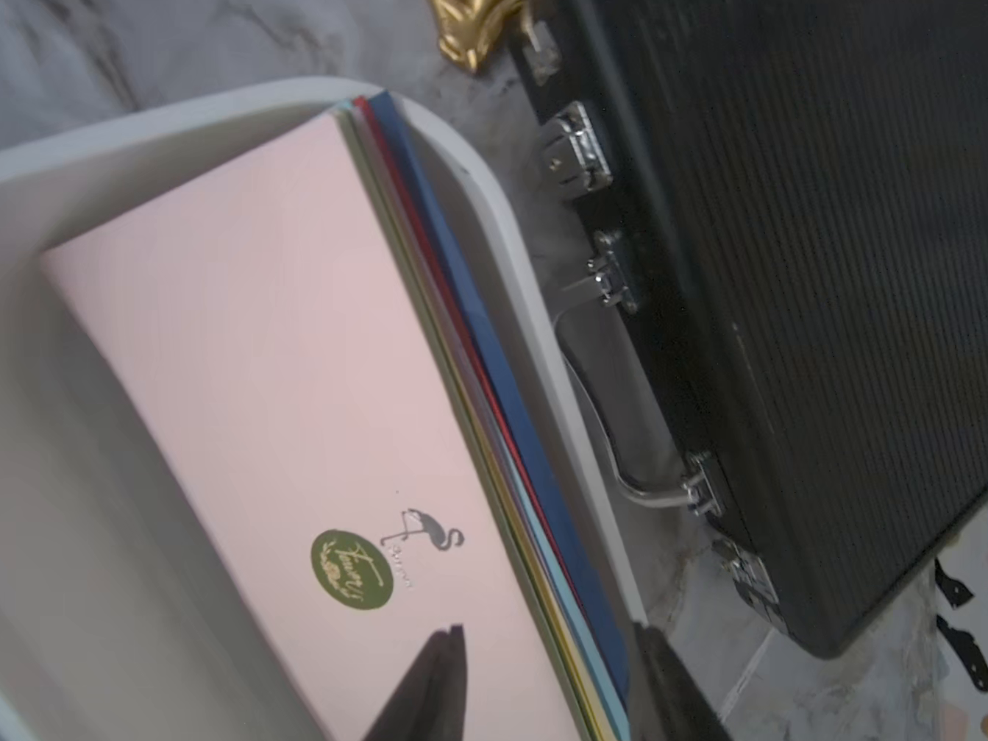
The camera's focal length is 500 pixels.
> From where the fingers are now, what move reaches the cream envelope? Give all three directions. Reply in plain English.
Travel 8.3 centimeters to the left, 4.6 centimeters up and 6.2 centimeters forward.
